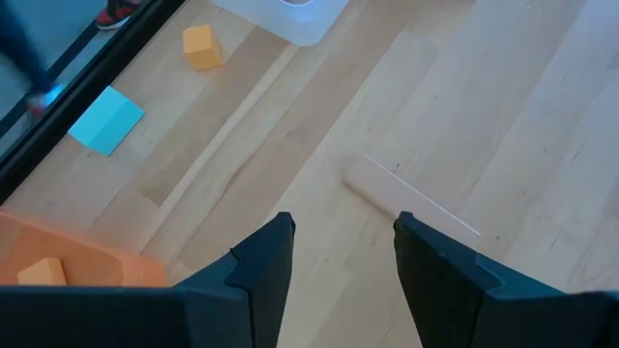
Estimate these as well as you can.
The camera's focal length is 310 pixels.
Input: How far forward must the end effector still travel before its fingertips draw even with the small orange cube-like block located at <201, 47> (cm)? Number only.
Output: 24.3
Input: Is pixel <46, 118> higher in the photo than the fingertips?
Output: Yep
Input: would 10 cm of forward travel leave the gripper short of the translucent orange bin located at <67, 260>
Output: Yep
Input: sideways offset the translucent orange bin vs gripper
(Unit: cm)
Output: left: 24.6
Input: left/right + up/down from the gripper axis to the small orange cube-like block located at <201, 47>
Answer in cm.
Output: left: 12.2, then up: 7.1
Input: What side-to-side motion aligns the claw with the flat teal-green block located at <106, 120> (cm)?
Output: left: 21.2
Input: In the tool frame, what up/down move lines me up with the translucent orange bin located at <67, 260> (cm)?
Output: down: 12.1
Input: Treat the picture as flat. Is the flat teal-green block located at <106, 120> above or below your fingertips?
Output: Above
